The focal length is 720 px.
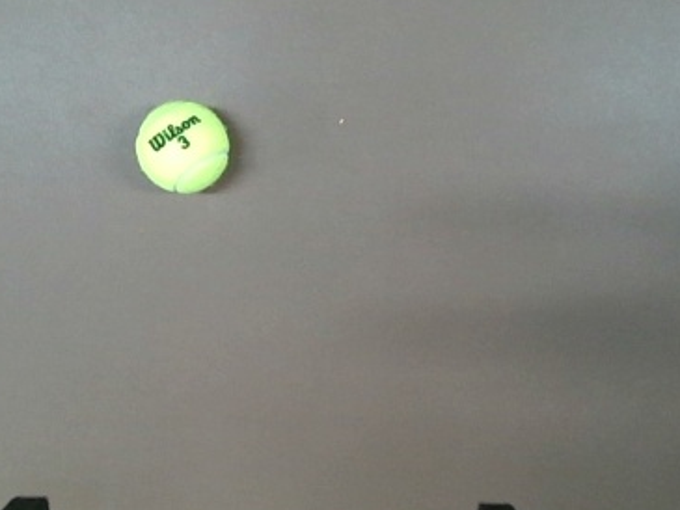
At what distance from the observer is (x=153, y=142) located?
0.52 m

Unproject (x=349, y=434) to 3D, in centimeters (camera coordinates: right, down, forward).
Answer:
(0.8, 15.4, 61.5)

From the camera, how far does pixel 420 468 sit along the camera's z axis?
0.62 metres

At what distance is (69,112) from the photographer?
56.3 cm

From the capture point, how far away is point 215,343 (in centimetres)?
59.8

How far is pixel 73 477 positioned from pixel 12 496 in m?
0.06

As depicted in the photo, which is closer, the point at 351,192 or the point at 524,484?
the point at 351,192

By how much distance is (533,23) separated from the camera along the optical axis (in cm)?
56.7

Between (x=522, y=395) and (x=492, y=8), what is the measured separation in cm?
31.6

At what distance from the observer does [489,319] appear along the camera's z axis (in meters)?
0.60

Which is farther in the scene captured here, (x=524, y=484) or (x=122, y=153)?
(x=524, y=484)

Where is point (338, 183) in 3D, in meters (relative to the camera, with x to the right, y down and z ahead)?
(-0.002, -0.057, 0.581)

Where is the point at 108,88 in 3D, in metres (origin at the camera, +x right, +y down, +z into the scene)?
(-0.182, -0.131, 0.561)

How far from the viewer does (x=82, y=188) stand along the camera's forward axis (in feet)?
1.88

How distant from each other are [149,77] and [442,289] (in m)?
0.29

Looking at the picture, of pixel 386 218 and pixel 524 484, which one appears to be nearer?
pixel 386 218

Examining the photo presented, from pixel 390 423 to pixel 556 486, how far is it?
0.16 m

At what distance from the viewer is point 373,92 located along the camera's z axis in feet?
1.87

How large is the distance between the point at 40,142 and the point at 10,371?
19.4 cm

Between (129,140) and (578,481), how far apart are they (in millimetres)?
476

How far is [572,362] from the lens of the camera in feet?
2.01
